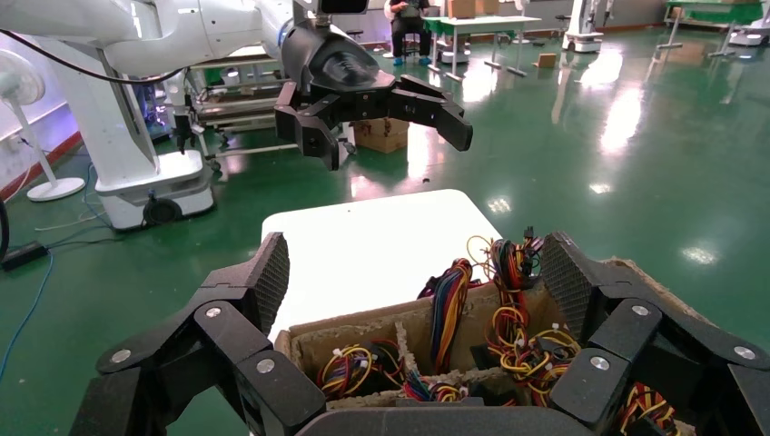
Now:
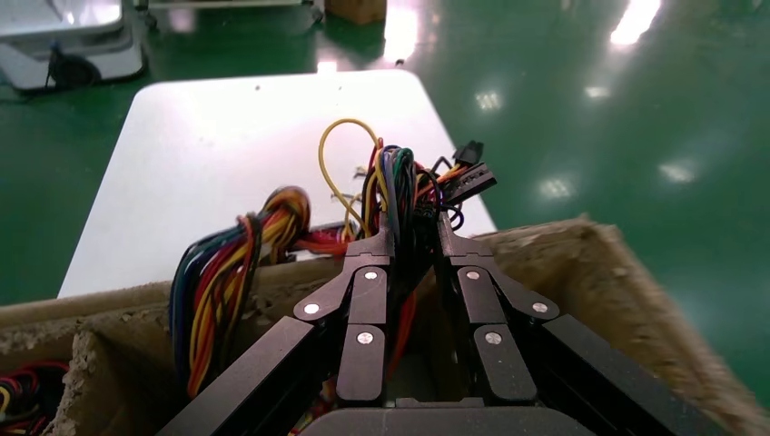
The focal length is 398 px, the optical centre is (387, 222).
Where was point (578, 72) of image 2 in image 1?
[578, 173]
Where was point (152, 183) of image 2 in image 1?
[295, 282]
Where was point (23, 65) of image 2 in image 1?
[125, 210]
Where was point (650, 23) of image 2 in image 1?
[635, 129]
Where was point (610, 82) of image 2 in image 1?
[610, 178]
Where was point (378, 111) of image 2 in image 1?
[441, 219]
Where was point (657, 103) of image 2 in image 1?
[657, 192]
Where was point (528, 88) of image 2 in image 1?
[540, 191]
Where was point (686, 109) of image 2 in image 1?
[684, 195]
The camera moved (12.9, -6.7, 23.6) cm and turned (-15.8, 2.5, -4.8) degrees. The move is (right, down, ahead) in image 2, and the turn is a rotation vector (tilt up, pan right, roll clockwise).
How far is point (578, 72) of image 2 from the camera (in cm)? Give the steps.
Match in image 1: (578, 173)
Lens distortion: small
With the camera's turn undone = (578, 173) rotated by (15.8, -2.5, 4.8) degrees = (578, 74)
Parallax in y = 74 - 72 = 2 px, too small to triangulate
Depth ≈ 241.0 cm
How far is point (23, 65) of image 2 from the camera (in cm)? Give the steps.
Match in image 1: (125, 210)
Lens distortion: small
With the camera's turn undone = (125, 210) rotated by (15.8, -2.5, 4.8) degrees = (90, 69)
Parallax in x = 90 - 23 = 67 px
Pixels from centre = 90 - 387 = -297 px
Depth = (focal length × move right - pixels from centre × move ahead) / parallax = (398 × 12.9 - (-297) × 23.6) / 67 = (5134.2 - (-7009.2)) / 67 = 12143.4 / 67 = 181.2 cm
